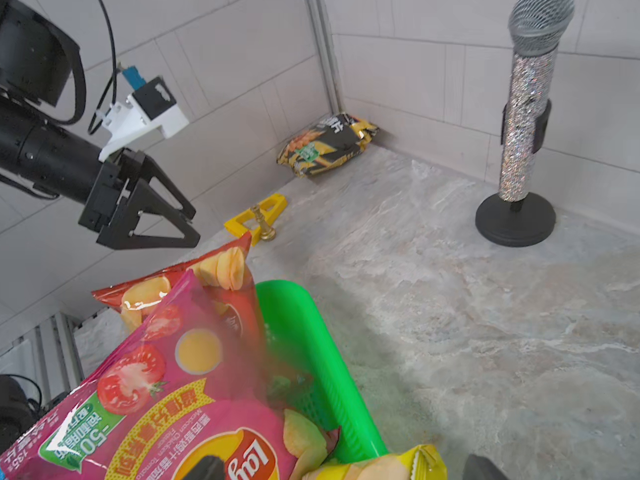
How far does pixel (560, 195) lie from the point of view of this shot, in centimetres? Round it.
Roughly 51 cm from the viewpoint.
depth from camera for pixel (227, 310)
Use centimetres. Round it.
Depth: 36 cm.
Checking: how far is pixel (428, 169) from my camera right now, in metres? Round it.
0.69 m, roughly.
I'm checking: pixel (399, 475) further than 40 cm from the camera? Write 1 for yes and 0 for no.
0
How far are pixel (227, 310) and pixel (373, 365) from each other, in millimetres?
About 198 mm apart.
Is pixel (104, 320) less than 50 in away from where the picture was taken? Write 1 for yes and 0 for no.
1
